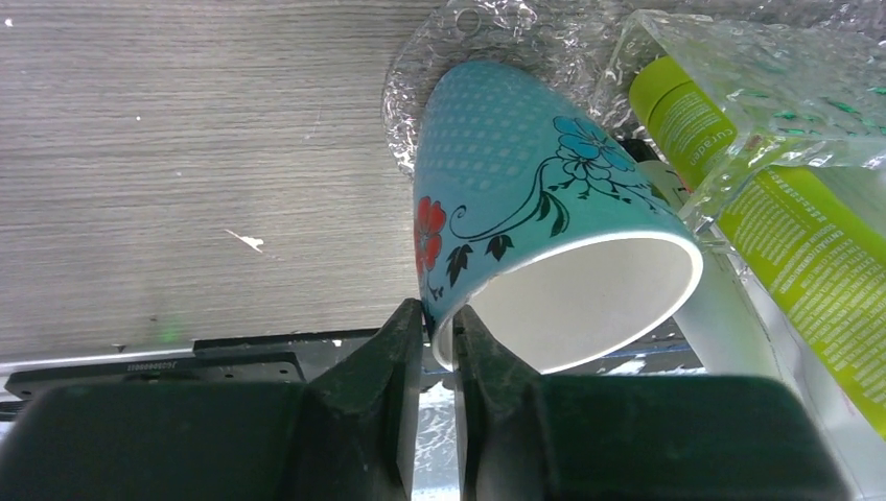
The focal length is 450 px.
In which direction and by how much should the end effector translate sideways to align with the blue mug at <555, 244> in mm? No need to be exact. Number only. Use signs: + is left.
-29
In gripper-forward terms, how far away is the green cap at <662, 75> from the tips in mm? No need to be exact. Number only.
88
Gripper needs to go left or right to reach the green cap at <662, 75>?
right
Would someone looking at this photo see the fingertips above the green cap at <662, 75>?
no
